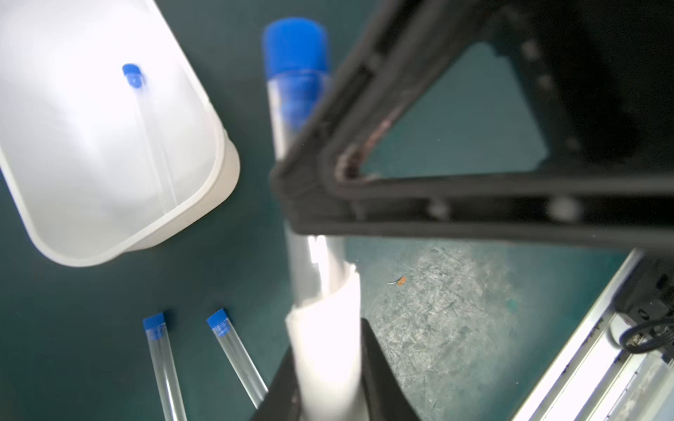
fingertips to the white tub seen at (225, 164) along approach axis (cm): 12.3
the white tub seen at (225, 164) offset left or right (cm): left: 8.7
up/down move to align with the white tub seen at (225, 164) (tool frame) (cm): up: 2.8
